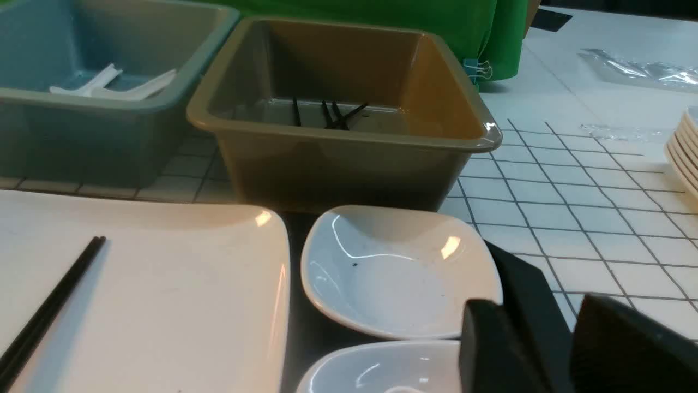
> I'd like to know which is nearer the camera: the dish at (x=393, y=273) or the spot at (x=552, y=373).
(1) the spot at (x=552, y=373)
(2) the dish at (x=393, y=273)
1
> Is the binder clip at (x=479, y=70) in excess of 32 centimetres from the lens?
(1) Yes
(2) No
1
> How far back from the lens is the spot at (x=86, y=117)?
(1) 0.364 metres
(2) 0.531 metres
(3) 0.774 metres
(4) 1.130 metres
1
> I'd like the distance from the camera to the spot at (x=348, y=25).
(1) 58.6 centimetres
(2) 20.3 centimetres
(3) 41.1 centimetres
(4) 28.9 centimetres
1
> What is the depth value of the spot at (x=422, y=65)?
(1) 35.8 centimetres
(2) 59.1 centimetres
2
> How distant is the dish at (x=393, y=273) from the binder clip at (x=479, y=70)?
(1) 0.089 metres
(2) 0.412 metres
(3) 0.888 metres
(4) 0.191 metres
2
